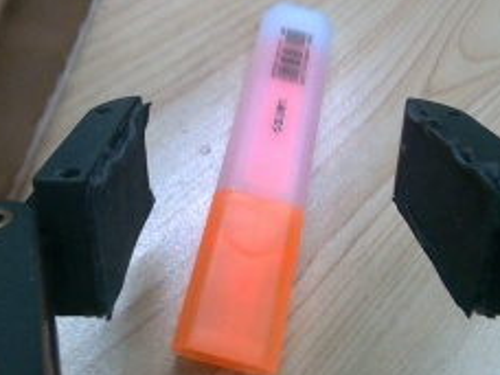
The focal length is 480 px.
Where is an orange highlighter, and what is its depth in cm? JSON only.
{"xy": [235, 310], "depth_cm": 11.0}
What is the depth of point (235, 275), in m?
0.114
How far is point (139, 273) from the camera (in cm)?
12.7
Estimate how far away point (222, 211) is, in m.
0.123
